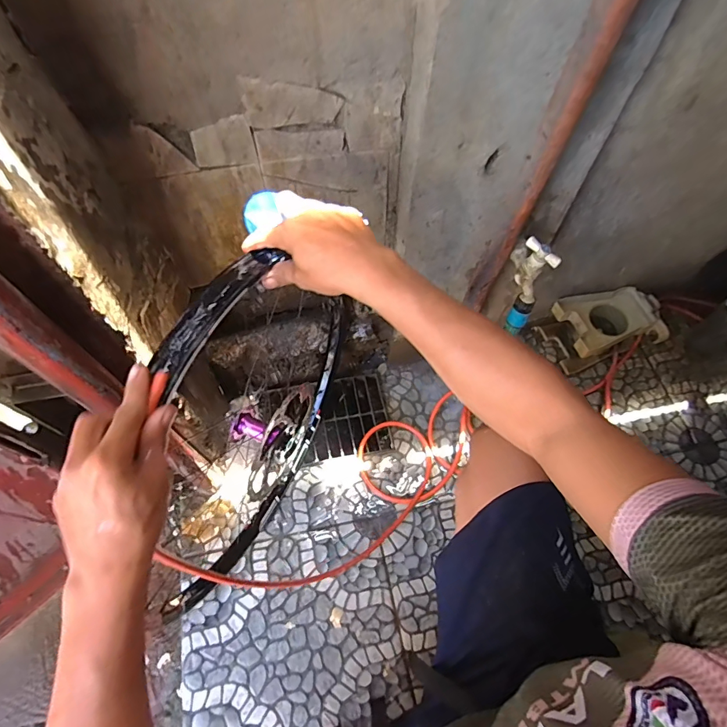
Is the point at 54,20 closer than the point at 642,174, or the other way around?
the point at 54,20

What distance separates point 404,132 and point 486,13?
0.192 m

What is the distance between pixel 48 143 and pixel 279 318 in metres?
0.496

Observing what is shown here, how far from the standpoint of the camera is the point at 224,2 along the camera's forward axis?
488mm

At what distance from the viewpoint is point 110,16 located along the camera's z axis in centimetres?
47.2

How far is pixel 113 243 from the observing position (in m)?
0.556

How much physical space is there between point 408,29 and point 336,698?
1017mm

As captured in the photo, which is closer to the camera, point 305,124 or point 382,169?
point 305,124

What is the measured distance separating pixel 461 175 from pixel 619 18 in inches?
9.42

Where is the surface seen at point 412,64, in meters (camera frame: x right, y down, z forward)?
(0.065, -0.379, 0.571)

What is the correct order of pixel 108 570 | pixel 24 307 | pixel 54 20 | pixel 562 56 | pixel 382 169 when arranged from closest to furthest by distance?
pixel 108 570 < pixel 24 307 < pixel 54 20 < pixel 562 56 < pixel 382 169

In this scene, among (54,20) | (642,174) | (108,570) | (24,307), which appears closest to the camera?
(108,570)

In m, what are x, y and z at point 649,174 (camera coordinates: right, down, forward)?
(0.536, -0.348, 0.792)

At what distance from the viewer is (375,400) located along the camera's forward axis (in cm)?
101.9

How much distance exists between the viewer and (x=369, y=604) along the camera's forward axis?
0.782m

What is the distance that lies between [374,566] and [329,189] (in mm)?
709

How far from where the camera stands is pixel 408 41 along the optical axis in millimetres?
552

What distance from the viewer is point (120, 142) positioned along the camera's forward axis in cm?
57.0

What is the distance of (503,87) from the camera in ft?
1.782

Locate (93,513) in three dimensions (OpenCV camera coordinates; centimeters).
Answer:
(-20.1, 11.4, 31.1)

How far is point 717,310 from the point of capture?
1.117m

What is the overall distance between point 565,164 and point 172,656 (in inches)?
42.68

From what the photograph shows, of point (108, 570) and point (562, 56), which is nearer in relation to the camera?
point (108, 570)
